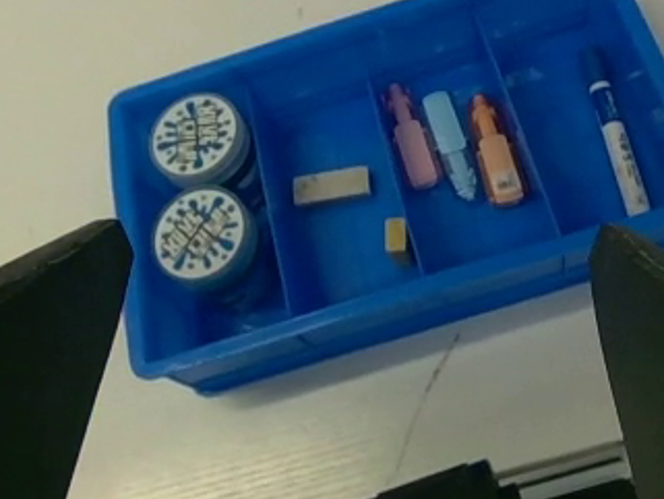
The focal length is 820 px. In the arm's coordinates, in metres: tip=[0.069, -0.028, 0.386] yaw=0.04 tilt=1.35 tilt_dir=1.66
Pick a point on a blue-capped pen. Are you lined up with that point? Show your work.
Blue-capped pen: at (611, 131)
Where the gripper would land if lowered vertically: (509, 455)
Error right in the picture ≈ 0.080 m
Error up in the picture ≈ 0.199 m
Picture right, in the arm's axes = (cos(yaw), sin(yaw)) = (cos(0.04), sin(0.04)) = (0.999, 0.040)
Picture up, in the arm's axes = (-sin(yaw), cos(yaw)) = (-0.040, 0.999)
Move = error right * picture right + error up * picture up = 0.080 * (0.999, 0.040) + 0.199 * (-0.040, 0.999) = (0.072, 0.202) m
New position = tip + move = (0.069, -0.028) + (0.072, 0.202) = (0.141, 0.174) m
Distance to move = sqrt(0.072^2 + 0.202^2) = 0.214 m
Lined up (within 0.02 m)? 0.214 >= 0.02, so no
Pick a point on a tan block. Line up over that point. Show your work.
Tan block: at (394, 237)
Where the gripper would land if lowered vertically: (509, 455)
Error right in the picture ≈ -0.064 m
Error up in the picture ≈ 0.129 m
Picture right, in the arm's axes = (cos(yaw), sin(yaw)) = (cos(0.04), sin(0.04)) = (0.999, 0.040)
Picture up, in the arm's axes = (-sin(yaw), cos(yaw)) = (-0.040, 0.999)
Move = error right * picture right + error up * picture up = -0.064 * (0.999, 0.040) + 0.129 * (-0.040, 0.999) = (-0.069, 0.126) m
New position = tip + move = (0.069, -0.028) + (-0.069, 0.126) = (0.000, 0.098) m
Distance to move = sqrt((-0.069)^2 + 0.126^2) = 0.144 m
Lined up before moving (within 0.02 m)? 0.144 >= 0.02, so no
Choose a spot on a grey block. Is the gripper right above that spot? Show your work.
Grey block: at (332, 187)
Where the gripper would land if lowered vertically: (509, 455)
Error right in the picture ≈ -0.111 m
Error up in the picture ≈ 0.175 m
Picture right, in the arm's axes = (cos(yaw), sin(yaw)) = (cos(0.04), sin(0.04)) = (0.999, 0.040)
Picture up, in the arm's axes = (-sin(yaw), cos(yaw)) = (-0.040, 0.999)
Move = error right * picture right + error up * picture up = -0.111 * (0.999, 0.040) + 0.175 * (-0.040, 0.999) = (-0.118, 0.170) m
New position = tip + move = (0.069, -0.028) + (-0.118, 0.170) = (-0.049, 0.142) m
Distance to move = sqrt((-0.118)^2 + 0.170^2) = 0.207 m
Lined up (within 0.02 m)? 0.207 >= 0.02, so no
